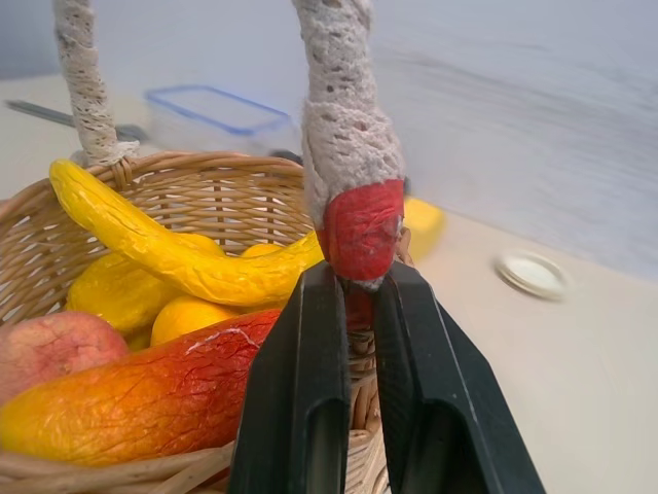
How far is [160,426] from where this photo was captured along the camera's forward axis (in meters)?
0.125

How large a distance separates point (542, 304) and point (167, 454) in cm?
38.6

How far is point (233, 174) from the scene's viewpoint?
275 mm

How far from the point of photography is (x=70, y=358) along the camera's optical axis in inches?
6.65

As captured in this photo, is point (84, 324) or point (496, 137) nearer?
point (84, 324)

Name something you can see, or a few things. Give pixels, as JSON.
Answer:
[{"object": "small round lid", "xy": [529, 275]}]

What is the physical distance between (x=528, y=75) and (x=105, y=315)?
485 millimetres

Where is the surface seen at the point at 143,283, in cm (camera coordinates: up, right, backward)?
(-2.1, -10.1, -22.7)

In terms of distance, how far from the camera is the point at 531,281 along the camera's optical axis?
0.432 meters

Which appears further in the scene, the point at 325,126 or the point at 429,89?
the point at 429,89

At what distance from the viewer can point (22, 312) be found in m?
0.219

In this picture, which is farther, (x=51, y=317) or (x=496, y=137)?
(x=496, y=137)

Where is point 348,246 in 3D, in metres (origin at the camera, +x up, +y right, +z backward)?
(0.000, 0.004, -0.075)

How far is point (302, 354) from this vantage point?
0.208ft

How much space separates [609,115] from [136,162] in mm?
478

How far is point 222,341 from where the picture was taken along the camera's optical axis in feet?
0.474

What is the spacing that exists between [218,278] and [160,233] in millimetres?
39

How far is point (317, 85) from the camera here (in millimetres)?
74
